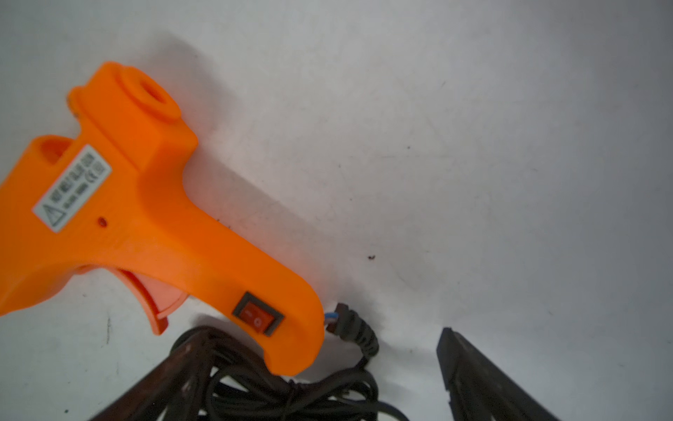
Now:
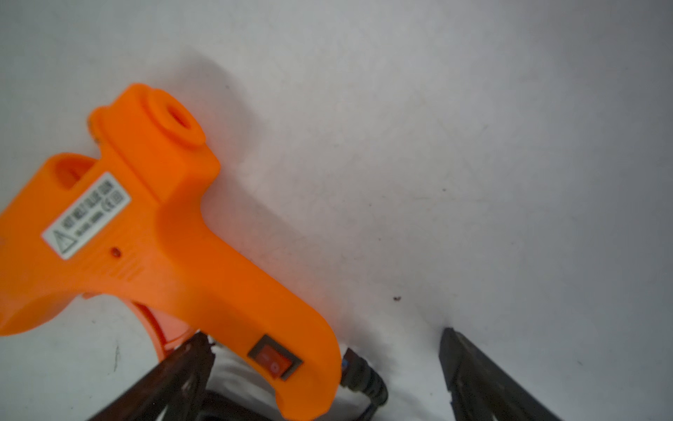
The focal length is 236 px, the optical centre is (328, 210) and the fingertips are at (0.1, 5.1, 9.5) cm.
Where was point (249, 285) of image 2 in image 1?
[230, 248]
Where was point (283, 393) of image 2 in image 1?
[268, 348]
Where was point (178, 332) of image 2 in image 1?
[169, 302]
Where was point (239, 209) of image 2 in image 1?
[216, 178]
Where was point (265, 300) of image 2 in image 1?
[246, 261]
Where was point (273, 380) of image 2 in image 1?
[257, 335]
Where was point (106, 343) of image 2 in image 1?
[98, 315]
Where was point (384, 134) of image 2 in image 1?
[347, 95]
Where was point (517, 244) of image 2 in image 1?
[481, 197]
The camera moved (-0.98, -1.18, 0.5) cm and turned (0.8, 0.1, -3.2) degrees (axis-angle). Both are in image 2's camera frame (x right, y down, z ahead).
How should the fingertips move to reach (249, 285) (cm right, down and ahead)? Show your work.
Same point in image 1: (230, 248)
Lens distortion: small
With the camera's turn undone = (230, 248) rotated by (-0.8, -0.1, 3.2) degrees = (227, 246)
Parallax in y = 246 - 285 = -39 px
Pixels from centre = 246 - 210 = 36 px
Depth = (focal length * move down - pixels from centre * move ahead) / parallax = (236 * (-1.18) - 36 * 0.5) / (-39) = (-278.48 - 18) / (-39) = -296.48 / (-39) = 7.6 cm
Right of the camera = (x - centre x) * depth / focal length = (249 - 328) * 7.6 / 236 = -2.5 cm
Down from the camera = (y - centre y) * depth / focal length = (285 - 210) * 7.6 / 236 = 2.4 cm
Offset = (right, down, depth) - fingertips = (-2.5, 2.4, 7.6) - (0.1, 5.1, 9.5) = (-2.6, -2.7, -1.9) cm
Between the fingers? no
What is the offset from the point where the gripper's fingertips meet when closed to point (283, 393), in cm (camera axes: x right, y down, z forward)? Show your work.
Same point in image 1: (268, 348)
Lens distortion: small
With the camera's turn undone = (268, 348) rotated by (-0.8, -0.1, 3.2) degrees = (259, 349)
Parallax in y = 349 - 393 = -44 px
Pixels from centre = 349 - 210 = 139 px
Depth = (focal length * move down - pixels from centre * move ahead) / parallax = (236 * (-1.18) - 139 * 0.5) / (-44) = (-278.48 - 69.5) / (-44) = -347.98 / (-44) = 7.9 cm
Right of the camera ≈ -1.5 cm
Down from the camera ≈ 5.7 cm
Offset = (right, down, depth) - fingertips = (-1.5, 5.7, 7.9) - (0.1, 5.1, 9.5) = (-1.6, 0.6, -1.6) cm
Between the fingers? yes
